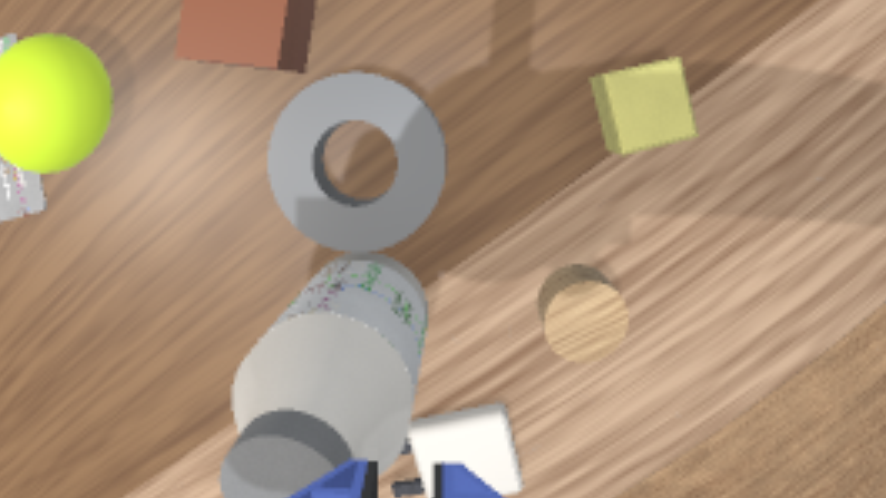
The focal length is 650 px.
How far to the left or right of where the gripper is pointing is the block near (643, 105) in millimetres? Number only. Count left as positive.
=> -77
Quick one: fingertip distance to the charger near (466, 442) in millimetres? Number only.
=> 147
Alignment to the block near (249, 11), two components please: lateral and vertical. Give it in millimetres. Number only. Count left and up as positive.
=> [59, 105]
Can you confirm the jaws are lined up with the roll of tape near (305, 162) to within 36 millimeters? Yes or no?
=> no
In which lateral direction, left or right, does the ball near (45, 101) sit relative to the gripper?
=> left
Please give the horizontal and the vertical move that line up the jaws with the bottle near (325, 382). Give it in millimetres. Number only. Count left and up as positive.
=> [22, 6]
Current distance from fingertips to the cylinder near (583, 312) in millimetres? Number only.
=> 133
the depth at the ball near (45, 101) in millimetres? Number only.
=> 202
